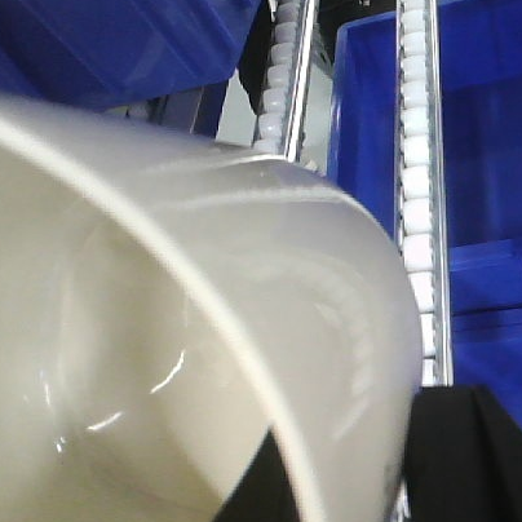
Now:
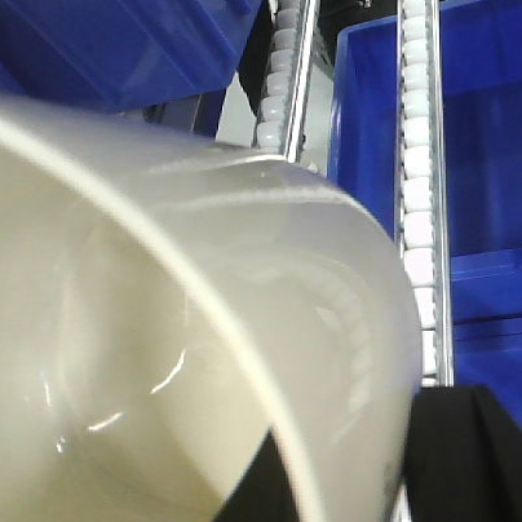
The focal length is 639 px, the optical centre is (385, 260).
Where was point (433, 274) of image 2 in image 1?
[432, 260]
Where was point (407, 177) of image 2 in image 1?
[406, 166]
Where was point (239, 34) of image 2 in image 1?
[241, 27]
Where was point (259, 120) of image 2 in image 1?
[260, 114]
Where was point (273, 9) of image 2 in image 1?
[272, 7]
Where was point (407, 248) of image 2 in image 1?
[406, 235]
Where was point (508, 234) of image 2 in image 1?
[506, 226]
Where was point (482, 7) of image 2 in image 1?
[480, 2]
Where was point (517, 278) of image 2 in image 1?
[514, 268]
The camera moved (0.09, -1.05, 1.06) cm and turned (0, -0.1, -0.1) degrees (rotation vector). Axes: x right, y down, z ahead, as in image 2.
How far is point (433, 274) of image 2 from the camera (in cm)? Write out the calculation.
Same point in image 1: (432, 260)
Lens distortion: small
Without the rotation = (432, 260) rotated by (0, 0.1, 0.1) degrees = (433, 260)
Shift in y = 260 − 274 = -14 px
Pixels from centre = 260 − 260 = 0 px
Depth = (focal length × move down − pixels from centre × move ahead) / shift = (639 × (-1.05) − 0 × 1.06) / (-14) = (-670.95 − 0) / (-14) = -670.95 / (-14) = 47.9 cm
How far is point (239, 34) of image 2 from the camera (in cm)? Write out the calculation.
Same point in image 1: (241, 27)
Lens distortion: small
Without the rotation = (241, 27) rotated by (0, 0.1, 0.1) degrees = (243, 27)
Shift in y = 27 − 34 = -7 px, too small to triangulate
Estimated depth ≈ 62.4 cm
